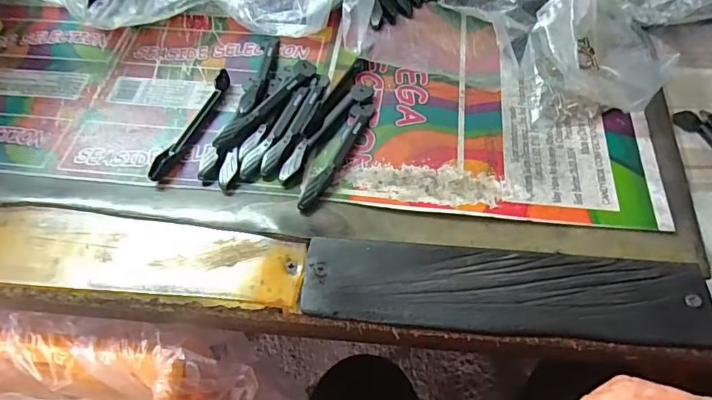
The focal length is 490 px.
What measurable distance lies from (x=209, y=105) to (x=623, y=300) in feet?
1.013

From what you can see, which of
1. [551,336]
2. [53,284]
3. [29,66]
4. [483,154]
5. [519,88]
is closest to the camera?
[551,336]

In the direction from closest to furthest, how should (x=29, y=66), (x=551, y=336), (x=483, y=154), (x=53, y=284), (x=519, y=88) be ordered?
1. (x=551, y=336)
2. (x=53, y=284)
3. (x=483, y=154)
4. (x=519, y=88)
5. (x=29, y=66)

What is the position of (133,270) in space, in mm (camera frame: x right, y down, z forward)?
(-136, 43, 296)

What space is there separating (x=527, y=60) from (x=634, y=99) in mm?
81

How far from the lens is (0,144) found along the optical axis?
1.192ft

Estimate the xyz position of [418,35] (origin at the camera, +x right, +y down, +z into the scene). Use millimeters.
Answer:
(53, -141, 416)

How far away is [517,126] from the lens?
13.99 inches

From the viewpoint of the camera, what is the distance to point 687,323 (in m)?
0.262

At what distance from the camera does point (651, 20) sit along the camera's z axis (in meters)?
0.375

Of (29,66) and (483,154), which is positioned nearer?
(483,154)

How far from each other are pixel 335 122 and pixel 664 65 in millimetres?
248

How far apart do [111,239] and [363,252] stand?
6.42 inches

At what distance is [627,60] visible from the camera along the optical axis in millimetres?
367

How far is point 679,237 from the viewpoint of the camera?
0.301 m

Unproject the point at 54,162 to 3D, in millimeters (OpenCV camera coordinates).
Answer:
(-218, -27, 351)

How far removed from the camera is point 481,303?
0.273 meters

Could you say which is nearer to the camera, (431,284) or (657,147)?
(431,284)

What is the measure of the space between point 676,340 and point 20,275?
1.254ft

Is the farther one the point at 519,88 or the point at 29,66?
the point at 29,66

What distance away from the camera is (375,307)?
273 mm

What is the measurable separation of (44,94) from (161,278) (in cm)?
21.5

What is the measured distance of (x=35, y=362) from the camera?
421 millimetres
